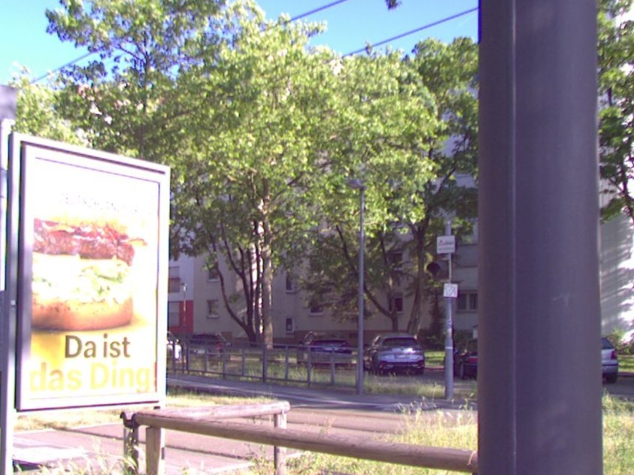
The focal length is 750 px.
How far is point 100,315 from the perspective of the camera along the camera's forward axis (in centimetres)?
568

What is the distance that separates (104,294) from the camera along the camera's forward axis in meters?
5.71

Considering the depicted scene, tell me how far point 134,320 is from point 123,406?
0.68m

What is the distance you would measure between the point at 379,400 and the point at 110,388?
10.3 meters

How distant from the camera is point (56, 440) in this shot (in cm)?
914

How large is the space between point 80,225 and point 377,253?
35.1 meters

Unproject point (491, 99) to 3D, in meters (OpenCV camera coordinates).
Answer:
(0.49, -0.37, 2.22)

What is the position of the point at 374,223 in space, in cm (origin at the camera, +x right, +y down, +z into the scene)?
(236, -51, 3213)

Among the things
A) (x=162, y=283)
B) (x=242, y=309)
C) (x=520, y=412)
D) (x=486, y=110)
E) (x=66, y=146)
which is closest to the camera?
(x=486, y=110)

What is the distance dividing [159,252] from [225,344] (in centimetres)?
1312

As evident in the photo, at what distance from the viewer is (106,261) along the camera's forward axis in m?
5.79

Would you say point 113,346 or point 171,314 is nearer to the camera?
point 113,346

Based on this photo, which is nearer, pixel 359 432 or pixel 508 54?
pixel 508 54

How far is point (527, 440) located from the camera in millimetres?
9156

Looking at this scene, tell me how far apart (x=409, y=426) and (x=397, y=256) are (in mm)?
36201

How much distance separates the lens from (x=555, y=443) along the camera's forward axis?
8.77 m

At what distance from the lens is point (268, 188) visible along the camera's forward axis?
32486 millimetres

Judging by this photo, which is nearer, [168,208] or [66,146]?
[66,146]

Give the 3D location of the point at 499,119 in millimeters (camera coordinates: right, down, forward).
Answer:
(488, -303, 2104)

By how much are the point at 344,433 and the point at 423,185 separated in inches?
1038

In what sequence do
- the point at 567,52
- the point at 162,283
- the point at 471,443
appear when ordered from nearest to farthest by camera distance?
the point at 567,52 < the point at 162,283 < the point at 471,443

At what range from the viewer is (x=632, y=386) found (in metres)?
22.1

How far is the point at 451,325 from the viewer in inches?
1856
